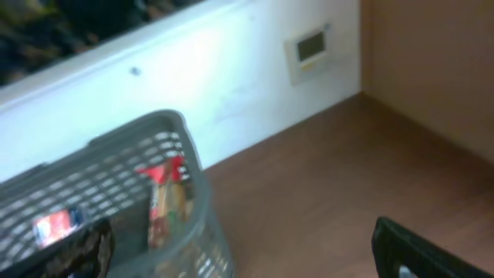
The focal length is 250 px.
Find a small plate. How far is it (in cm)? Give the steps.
Location: (310, 47)
Opposite edges: (287, 63), (332, 45)
Span in the image = √((332 − 287)² + (63 − 45)²) = 48 px
Real span ≈ 13.2 cm
Distance from the camera = focal length × real span / span in the image = 250 × 13.2 / 48 = 68.8 cm
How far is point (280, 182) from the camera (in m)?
0.62
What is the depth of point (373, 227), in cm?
48.4
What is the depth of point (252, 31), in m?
0.57
